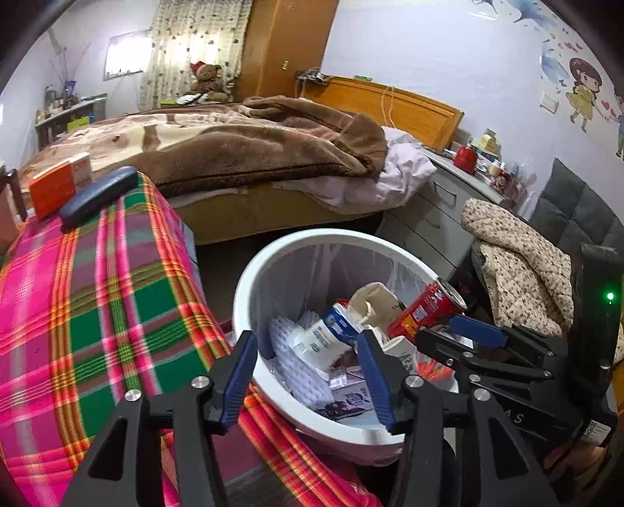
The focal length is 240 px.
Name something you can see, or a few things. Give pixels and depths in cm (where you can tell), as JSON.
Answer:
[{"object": "brown blanket", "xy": [254, 148], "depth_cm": 57.5}, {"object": "orange box", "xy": [58, 183]}, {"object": "dark case", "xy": [97, 197]}]

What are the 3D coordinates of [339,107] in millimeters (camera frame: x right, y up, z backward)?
(206, 1193, -1405)

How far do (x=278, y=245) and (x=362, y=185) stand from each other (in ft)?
1.77

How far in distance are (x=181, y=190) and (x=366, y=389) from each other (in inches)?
22.23

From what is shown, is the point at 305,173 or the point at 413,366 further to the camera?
the point at 305,173

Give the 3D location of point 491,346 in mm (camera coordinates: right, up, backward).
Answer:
(154, -62, -155)

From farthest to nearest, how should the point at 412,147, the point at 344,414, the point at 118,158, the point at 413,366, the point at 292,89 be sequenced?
the point at 292,89 → the point at 412,147 → the point at 118,158 → the point at 344,414 → the point at 413,366

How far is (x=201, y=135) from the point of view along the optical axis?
0.56 m

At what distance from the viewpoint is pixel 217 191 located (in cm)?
55.7

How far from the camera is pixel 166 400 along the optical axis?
6.7 cm

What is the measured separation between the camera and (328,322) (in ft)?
0.74

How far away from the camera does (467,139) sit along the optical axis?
0.87m

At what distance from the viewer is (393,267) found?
11.68 inches

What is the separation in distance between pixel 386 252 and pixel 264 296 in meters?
0.16

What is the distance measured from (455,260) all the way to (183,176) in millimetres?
870

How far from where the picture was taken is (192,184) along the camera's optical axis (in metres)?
0.51

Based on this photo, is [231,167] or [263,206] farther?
[263,206]

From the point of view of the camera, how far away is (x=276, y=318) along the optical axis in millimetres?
270
